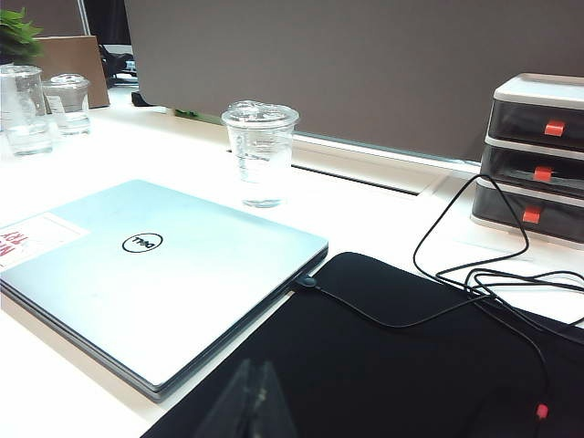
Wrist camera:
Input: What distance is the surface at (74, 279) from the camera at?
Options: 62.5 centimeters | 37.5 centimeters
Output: 37.5 centimeters
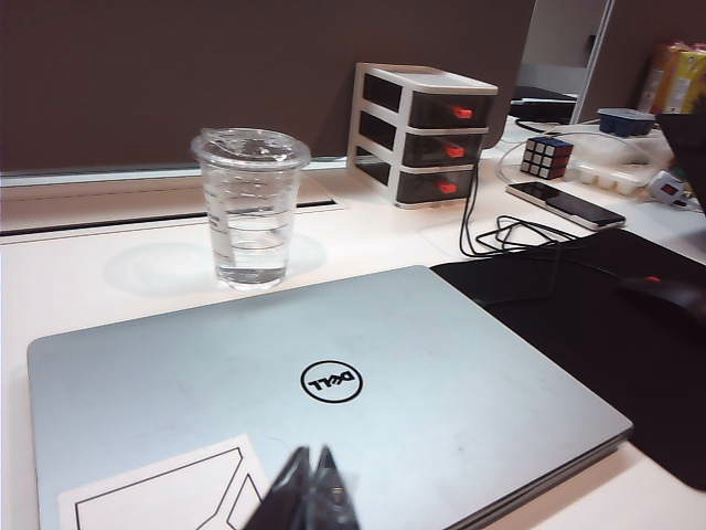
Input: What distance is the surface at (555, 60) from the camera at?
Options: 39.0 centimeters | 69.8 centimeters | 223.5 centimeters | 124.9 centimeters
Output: 124.9 centimeters
